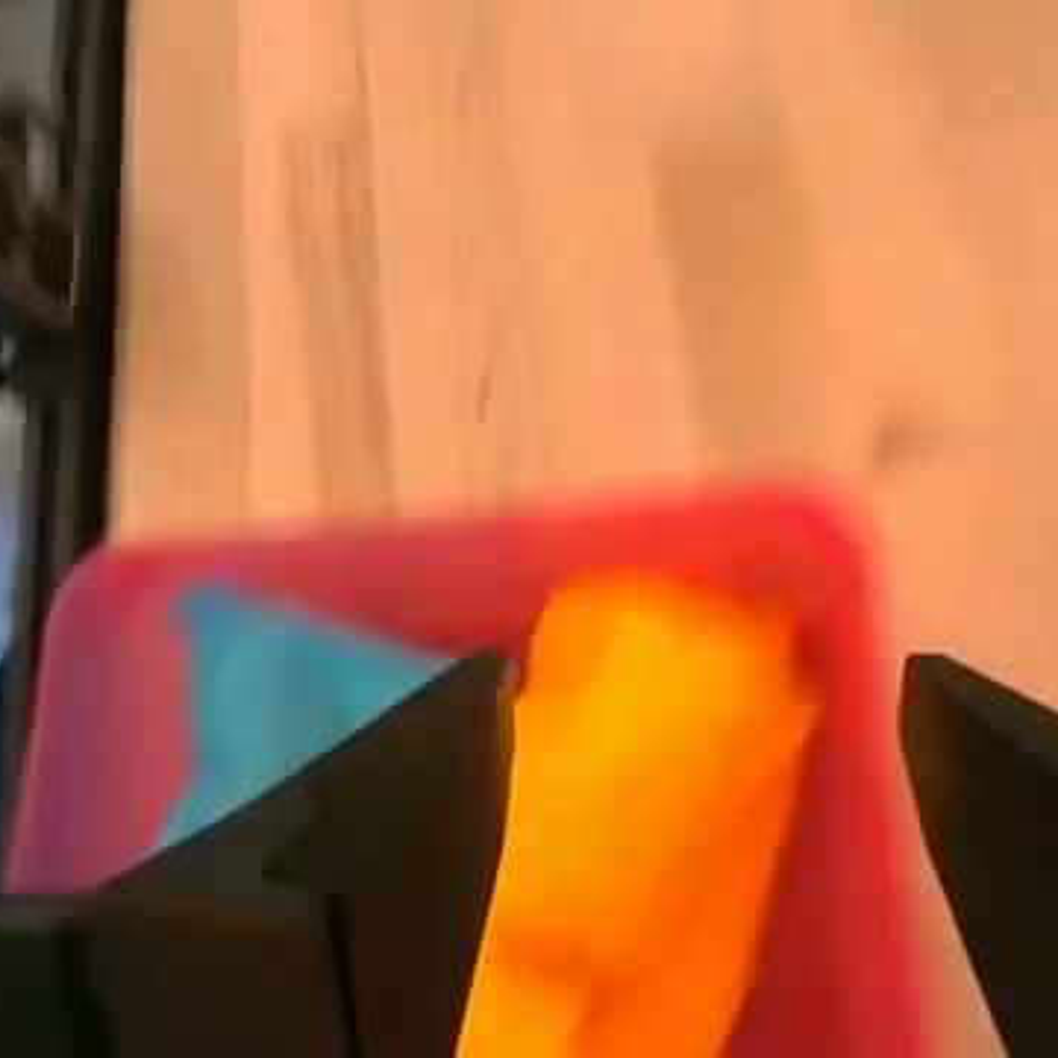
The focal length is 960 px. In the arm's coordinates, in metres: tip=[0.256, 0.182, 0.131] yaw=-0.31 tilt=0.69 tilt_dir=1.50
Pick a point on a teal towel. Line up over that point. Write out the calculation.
Teal towel: at (301, 677)
Where the gripper would land: (780, 762)
Offset right in the picture ≈ -0.109 m
Offset up in the picture ≈ 0.019 m
Picture right, in the arm's axes = (cos(yaw), sin(yaw)) = (cos(-0.31), sin(-0.31)) = (0.952, -0.305)
Picture up, in the arm's axes = (-sin(yaw), cos(yaw)) = (0.305, 0.952)
Move = offset right * picture right + offset up * picture up = -0.109 * (0.952, -0.305) + 0.019 * (0.305, 0.952) = (-0.098, 0.051) m
New position = tip + move = (0.256, 0.182) + (-0.098, 0.051) = (0.158, 0.233) m
Length of the move = sqrt((-0.098)^2 + 0.051^2) = 0.110 m
Lined up before the move (within 0.02 m)? 0.110 >= 0.02, so no
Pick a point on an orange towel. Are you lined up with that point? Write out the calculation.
Orange towel: at (668, 703)
Where the gripper would land: (780, 762)
Offset right in the picture ≈ -0.021 m
Offset up in the picture ≈ 0.011 m
Picture right, in the arm's axes = (cos(yaw), sin(yaw)) = (cos(-0.31), sin(-0.31)) = (0.952, -0.305)
Picture up, in the arm's axes = (-sin(yaw), cos(yaw)) = (0.305, 0.952)
Move = offset right * picture right + offset up * picture up = -0.021 * (0.952, -0.305) + 0.011 * (0.305, 0.952) = (-0.017, 0.017) m
New position = tip + move = (0.256, 0.182) + (-0.017, 0.017) = (0.239, 0.199) m
Length of the move = sqrt((-0.017)^2 + 0.017^2) = 0.024 m
Lined up (within 0.02 m)? 0.024 >= 0.02, so no
